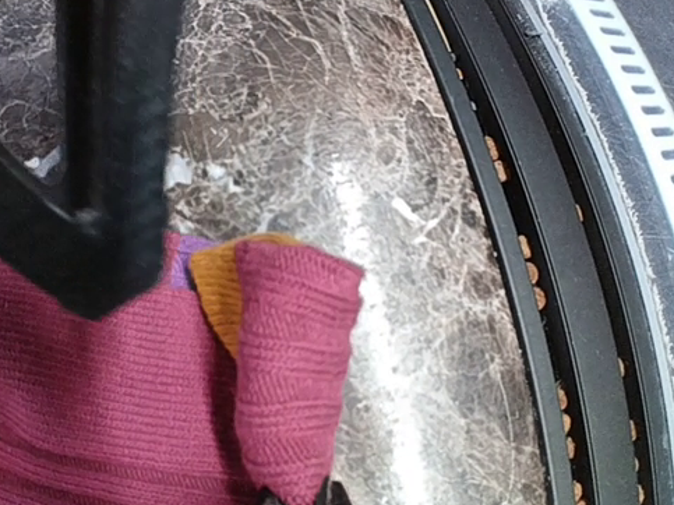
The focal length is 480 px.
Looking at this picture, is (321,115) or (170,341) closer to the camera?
(170,341)

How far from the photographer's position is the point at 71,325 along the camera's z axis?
0.329 ft

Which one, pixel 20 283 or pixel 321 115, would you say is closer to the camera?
pixel 20 283

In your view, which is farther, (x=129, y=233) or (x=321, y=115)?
(x=321, y=115)

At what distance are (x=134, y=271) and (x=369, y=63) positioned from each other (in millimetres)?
116

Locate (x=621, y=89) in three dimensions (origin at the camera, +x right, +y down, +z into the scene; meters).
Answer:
(0.126, -0.070, 0.177)

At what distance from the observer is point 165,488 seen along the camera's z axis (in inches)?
3.80

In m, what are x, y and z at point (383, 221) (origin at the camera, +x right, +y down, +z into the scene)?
(0.013, -0.009, 0.139)

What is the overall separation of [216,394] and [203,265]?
31 millimetres

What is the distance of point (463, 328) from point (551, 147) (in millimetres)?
78

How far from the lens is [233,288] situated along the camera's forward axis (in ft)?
0.356

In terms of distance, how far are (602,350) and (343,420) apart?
91 millimetres

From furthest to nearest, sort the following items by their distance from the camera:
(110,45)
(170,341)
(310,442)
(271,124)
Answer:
(271,124) → (170,341) → (310,442) → (110,45)

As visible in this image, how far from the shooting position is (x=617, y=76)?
0.587ft

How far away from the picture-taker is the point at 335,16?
0.520 feet

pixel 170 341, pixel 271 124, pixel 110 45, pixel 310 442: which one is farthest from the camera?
pixel 271 124

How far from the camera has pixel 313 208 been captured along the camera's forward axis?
13.6 centimetres

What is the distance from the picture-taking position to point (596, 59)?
0.178 meters

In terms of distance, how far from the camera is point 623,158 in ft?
0.534

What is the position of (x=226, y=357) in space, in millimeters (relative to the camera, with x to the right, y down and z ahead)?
(-26, 25, 110)

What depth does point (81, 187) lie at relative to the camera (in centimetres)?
6.0

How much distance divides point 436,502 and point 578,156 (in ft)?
0.427

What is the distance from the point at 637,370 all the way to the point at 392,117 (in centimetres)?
12.4
